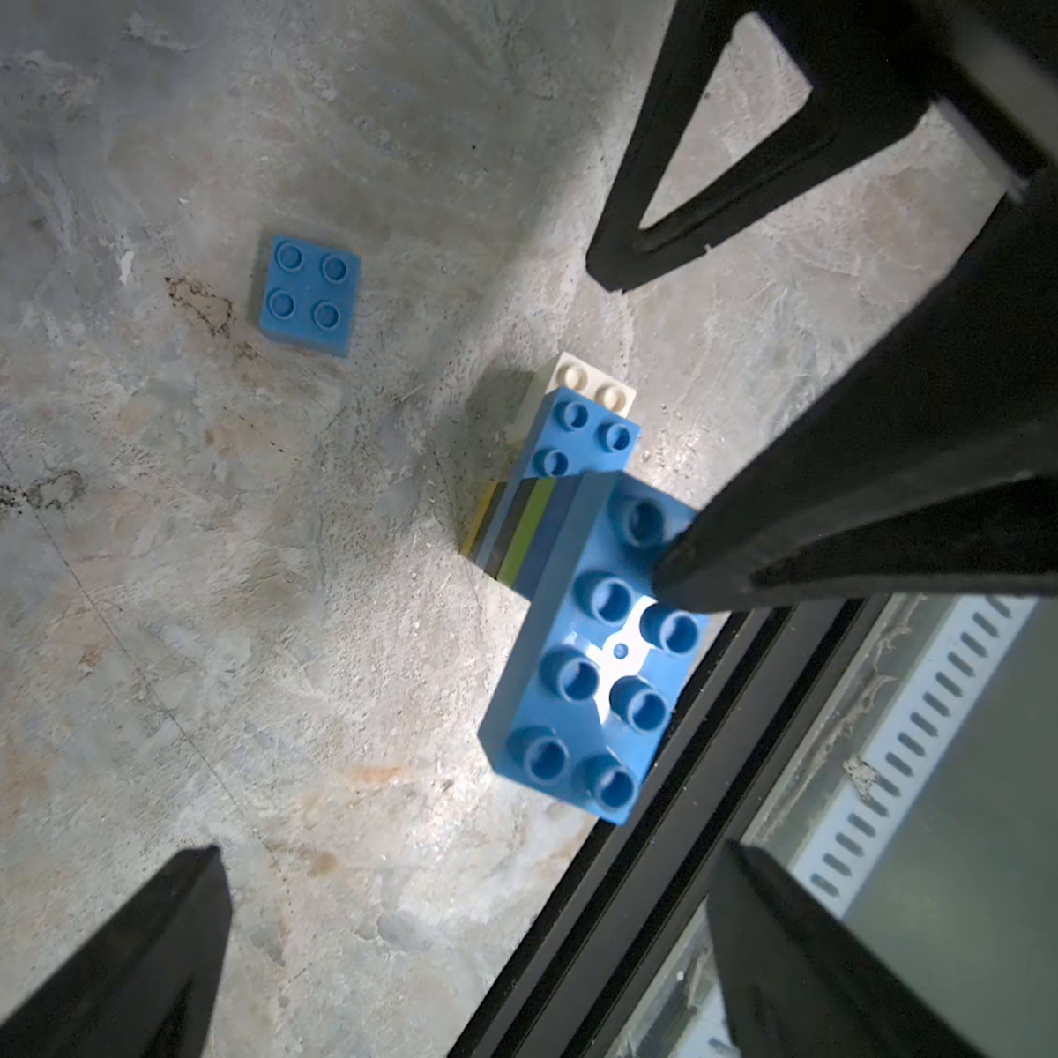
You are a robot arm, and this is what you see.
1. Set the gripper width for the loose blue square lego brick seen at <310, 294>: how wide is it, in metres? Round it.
0.03m
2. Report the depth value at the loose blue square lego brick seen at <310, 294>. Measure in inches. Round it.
9in
